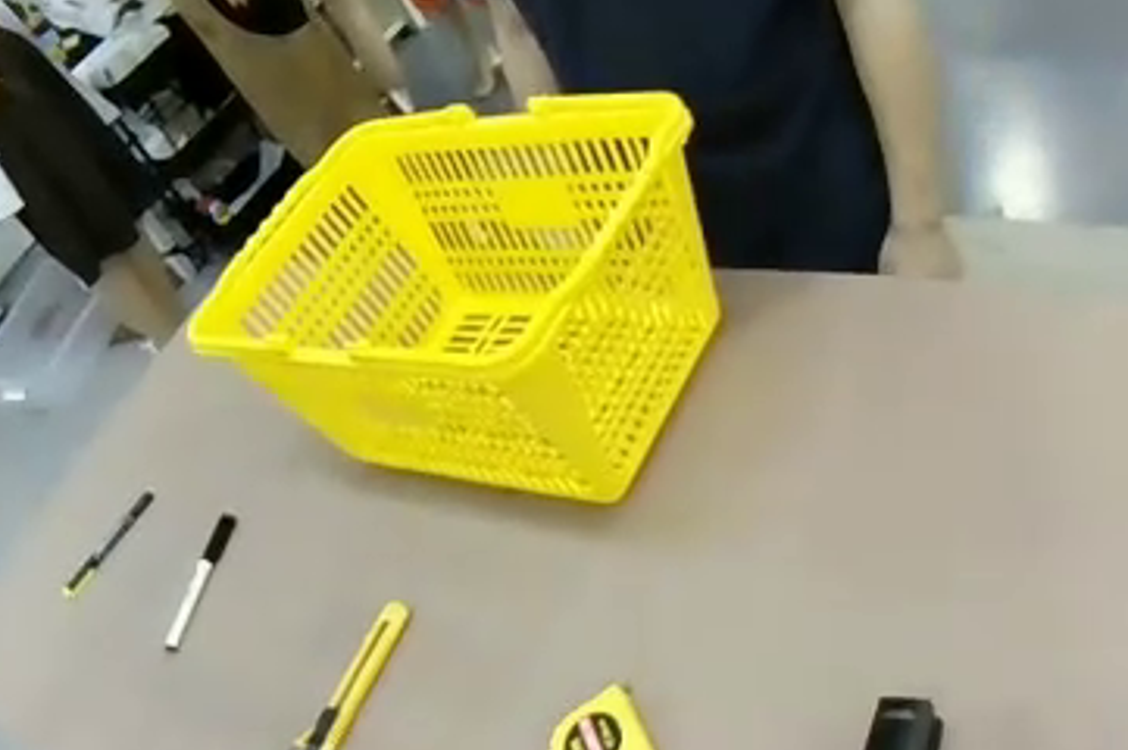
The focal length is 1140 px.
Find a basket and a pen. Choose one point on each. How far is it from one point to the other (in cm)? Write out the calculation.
Basket: at (479, 295), depth: about 99.9 cm
Pen: at (223, 529), depth: about 98.5 cm
Offset across the image: about 30.9 cm
Depth offset = 99.9 - 98.5 = 1.4 cm
Straight-line distance = sqrt(offset across the image^2 + depth offset^2) = sqrt(30.9^2 + 1.4^2) = 30.9 cm
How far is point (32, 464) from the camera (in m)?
3.091
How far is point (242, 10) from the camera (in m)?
2.156
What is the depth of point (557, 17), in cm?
93.5
